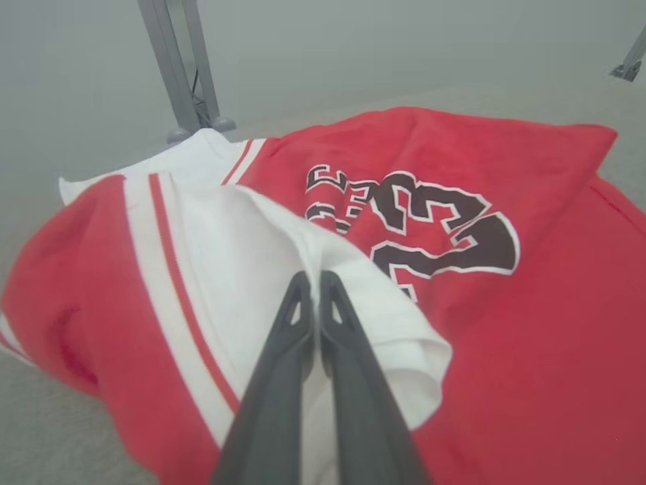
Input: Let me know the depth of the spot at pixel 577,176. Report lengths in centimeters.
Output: The spot at pixel 577,176 sits about 17.4 centimeters away.
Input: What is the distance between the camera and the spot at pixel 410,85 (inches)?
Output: It's 25.9 inches away.
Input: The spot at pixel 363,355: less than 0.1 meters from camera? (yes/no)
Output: yes
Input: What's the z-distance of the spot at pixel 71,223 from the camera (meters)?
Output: Around 0.120 meters.
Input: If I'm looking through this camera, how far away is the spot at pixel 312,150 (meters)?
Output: Depth: 0.232 meters.
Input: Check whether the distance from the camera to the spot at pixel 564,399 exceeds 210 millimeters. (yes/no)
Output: no
